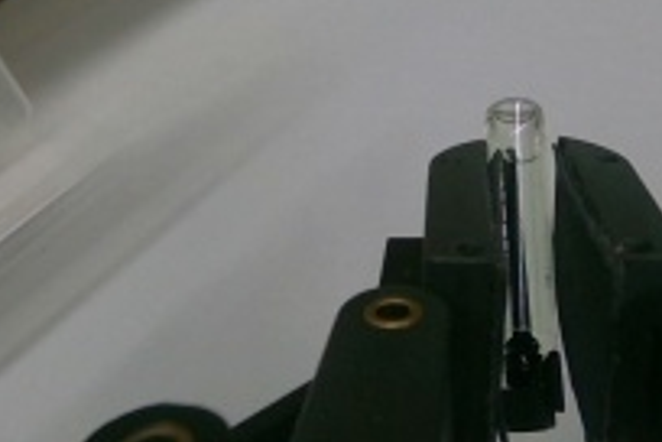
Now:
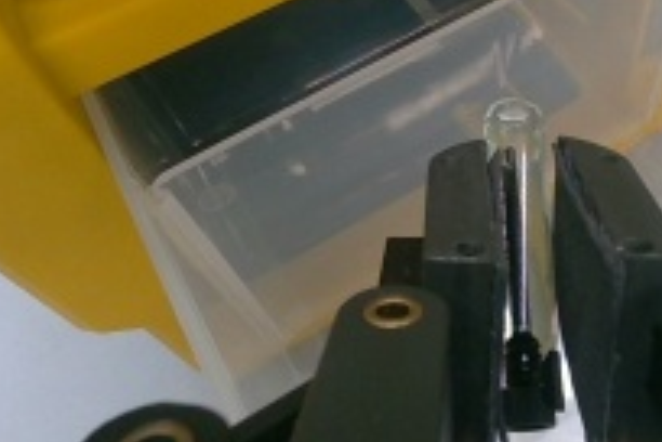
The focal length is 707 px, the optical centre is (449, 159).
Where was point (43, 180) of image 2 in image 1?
out of view
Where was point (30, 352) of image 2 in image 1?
out of view
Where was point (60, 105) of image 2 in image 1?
out of view
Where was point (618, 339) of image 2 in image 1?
on the gripper
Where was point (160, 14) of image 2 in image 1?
out of view
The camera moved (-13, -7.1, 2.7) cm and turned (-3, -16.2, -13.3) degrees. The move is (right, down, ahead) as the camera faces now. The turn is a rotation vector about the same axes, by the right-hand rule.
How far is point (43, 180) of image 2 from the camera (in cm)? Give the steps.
Match in image 1: out of view, so can't triangulate
Depth by eye ≈ 10.2 cm
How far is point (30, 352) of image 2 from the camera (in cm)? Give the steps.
Match in image 1: out of view, so can't triangulate
Depth by eye ≈ 19.7 cm
